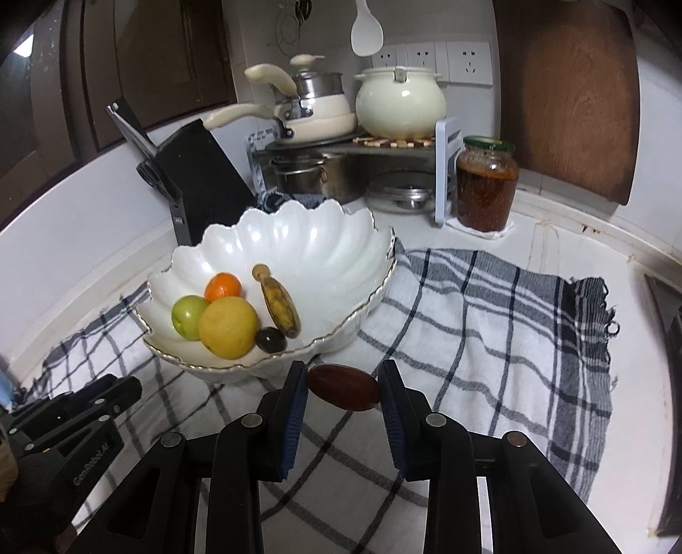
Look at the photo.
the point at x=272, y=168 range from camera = 55.2cm.
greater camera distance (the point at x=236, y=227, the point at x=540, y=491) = The point at x=236, y=227.
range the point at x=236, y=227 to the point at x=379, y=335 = 25.8cm.
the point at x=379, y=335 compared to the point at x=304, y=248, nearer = The point at x=379, y=335.
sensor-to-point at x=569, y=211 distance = 38.0cm.
